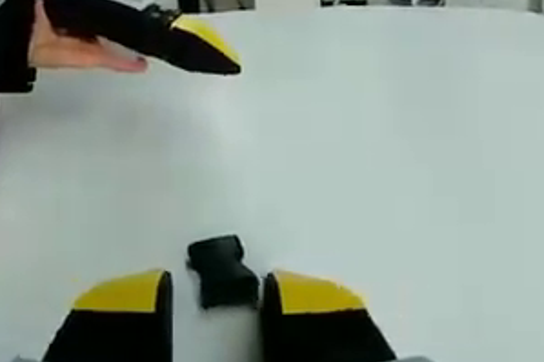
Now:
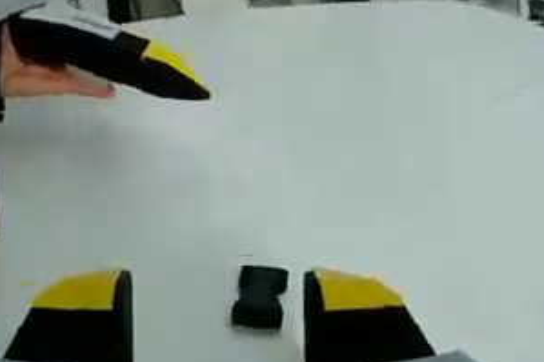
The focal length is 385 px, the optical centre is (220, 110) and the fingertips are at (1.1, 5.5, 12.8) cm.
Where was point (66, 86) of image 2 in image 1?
[98, 59]
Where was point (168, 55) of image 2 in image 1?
[198, 27]
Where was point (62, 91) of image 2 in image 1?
[94, 64]
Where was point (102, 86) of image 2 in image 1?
[133, 59]
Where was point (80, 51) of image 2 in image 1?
[111, 23]
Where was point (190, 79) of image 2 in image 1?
[219, 51]
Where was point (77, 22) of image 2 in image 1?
out of view
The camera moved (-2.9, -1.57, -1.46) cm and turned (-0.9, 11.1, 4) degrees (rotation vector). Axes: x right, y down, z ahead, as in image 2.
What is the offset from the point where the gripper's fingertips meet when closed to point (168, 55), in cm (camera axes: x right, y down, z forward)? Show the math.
Match in image 1: (198, 27)
Lens distortion: small
Corrected for the turn = (198, 27) rotated by (0.9, -11.1, -4) degrees = (115, 22)
Shift in x = 115 - 168 = -53 px
Pixels from centre = 115 - 220 = -105 px
Depth = (focal length * move right - pixels from centre * move ahead) / shift = (385 * (-2.9) - (-105) * (-1.46)) / (-53) = (-1116.5 - 153.3) / (-53) = -1269.8 / (-53) = 24.0 cm
Right of the camera = (x - centre x) * depth / focal length = (168 - 220) * 24.0 / 385 = -3.2 cm
Down from the camera = (y - centre y) * depth / focal length = (55 - 110) * 24.0 / 385 = -3.4 cm
From the fingertips = (right, down, depth) - fingertips = (-3.2, -3.4, 24.0) - (1.1, 5.5, 12.8) = (-4.3, -8.9, 11.2) cm
Would the fingertips close on that exact spot? no
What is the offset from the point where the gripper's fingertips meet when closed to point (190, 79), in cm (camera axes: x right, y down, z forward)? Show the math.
Match in image 1: (219, 51)
Lens distortion: small
Corrected for the turn = (219, 51) rotated by (0.9, -11.1, -4) degrees = (139, 46)
Shift in x = 139 - 190 = -51 px
Pixels from centre = 139 - 220 = -81 px
Depth = (focal length * move right - pixels from centre * move ahead) / shift = (385 * (-2.9) - (-81) * (-1.46)) / (-51) = (-1116.5 - 118.26) / (-51) = -1234.76 / (-51) = 24.2 cm
Right of the camera = (x - centre x) * depth / focal length = (190 - 220) * 24.2 / 385 = -1.9 cm
Down from the camera = (y - centre y) * depth / focal length = (79 - 110) * 24.2 / 385 = -1.9 cm
From the fingertips = (right, down, depth) - fingertips = (-1.9, -1.9, 24.2) - (1.1, 5.5, 12.8) = (-3.0, -7.4, 11.4) cm
Would the fingertips close on that exact spot? no
